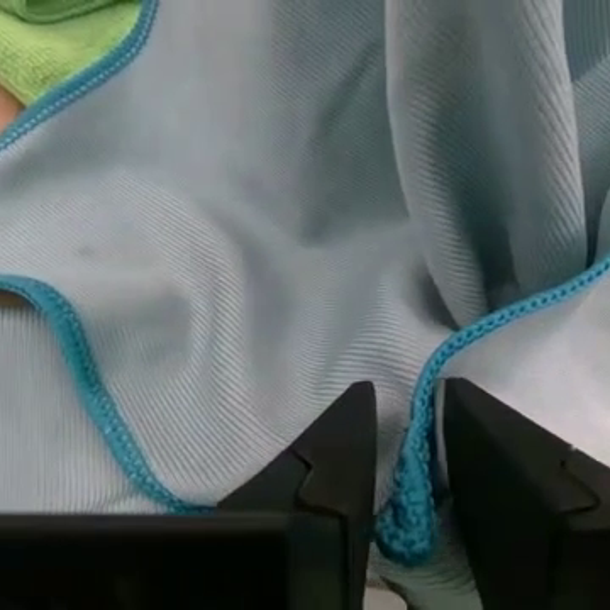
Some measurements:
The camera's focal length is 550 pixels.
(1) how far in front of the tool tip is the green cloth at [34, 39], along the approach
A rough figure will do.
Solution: 0.11 m
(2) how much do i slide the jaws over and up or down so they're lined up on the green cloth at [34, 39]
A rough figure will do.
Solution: 0.12 m to the left, 0.08 m up
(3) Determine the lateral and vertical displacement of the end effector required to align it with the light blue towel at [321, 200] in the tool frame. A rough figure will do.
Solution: 0.02 m to the left, 0.03 m up
